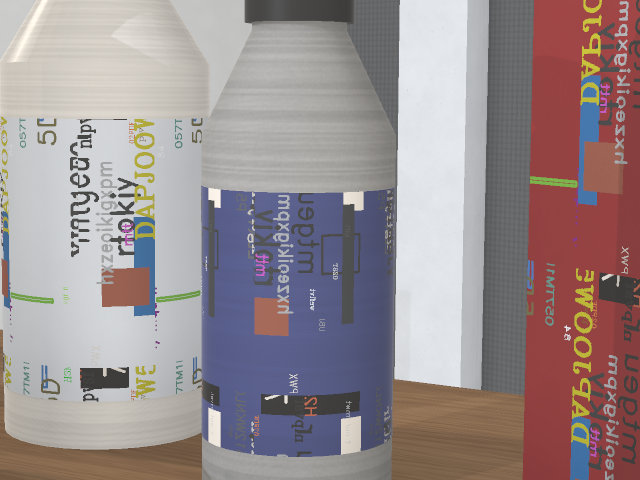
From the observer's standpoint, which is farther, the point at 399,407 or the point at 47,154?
the point at 399,407

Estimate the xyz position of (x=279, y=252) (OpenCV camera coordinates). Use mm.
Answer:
(-10, 3, 366)

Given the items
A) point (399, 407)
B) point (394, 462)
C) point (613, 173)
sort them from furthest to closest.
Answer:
point (399, 407) → point (394, 462) → point (613, 173)

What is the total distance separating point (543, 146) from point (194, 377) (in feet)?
0.472

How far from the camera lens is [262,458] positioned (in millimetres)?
373

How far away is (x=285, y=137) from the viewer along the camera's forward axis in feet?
1.190

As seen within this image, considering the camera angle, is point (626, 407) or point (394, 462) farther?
point (394, 462)

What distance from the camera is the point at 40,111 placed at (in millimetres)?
428

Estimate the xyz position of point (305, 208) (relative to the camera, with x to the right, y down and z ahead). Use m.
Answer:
(-0.004, -0.008, 0.365)

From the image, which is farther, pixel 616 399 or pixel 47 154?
pixel 47 154

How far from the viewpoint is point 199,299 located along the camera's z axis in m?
0.452

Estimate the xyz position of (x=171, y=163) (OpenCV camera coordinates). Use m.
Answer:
(-0.046, -0.024, 0.436)

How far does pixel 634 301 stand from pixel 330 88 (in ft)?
0.311

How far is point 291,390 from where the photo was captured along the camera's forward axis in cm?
37.0

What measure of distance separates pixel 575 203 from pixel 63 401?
6.76 inches

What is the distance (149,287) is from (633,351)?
0.513 feet

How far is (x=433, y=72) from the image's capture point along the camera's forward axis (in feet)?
10.004

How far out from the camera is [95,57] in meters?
0.423

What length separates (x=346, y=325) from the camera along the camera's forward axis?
37.1 cm

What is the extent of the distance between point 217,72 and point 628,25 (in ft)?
9.867

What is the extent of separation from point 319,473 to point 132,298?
0.094 meters

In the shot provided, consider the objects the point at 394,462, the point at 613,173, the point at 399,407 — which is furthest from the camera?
the point at 399,407

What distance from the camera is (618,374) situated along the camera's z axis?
0.353 metres
